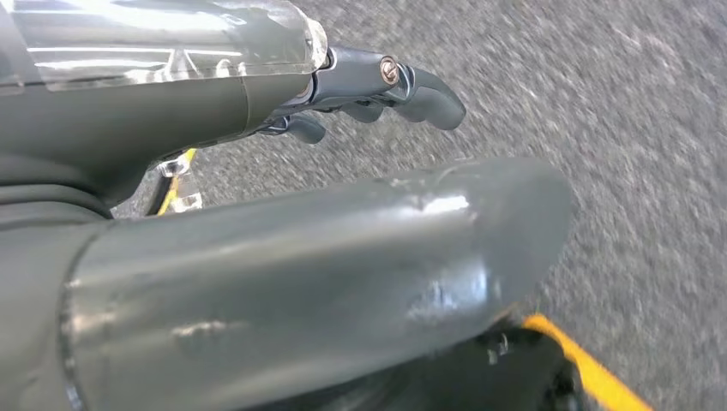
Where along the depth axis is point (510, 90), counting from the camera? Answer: 51cm
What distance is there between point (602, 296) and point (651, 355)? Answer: 10cm
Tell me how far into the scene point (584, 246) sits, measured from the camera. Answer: 50cm
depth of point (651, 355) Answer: 48cm
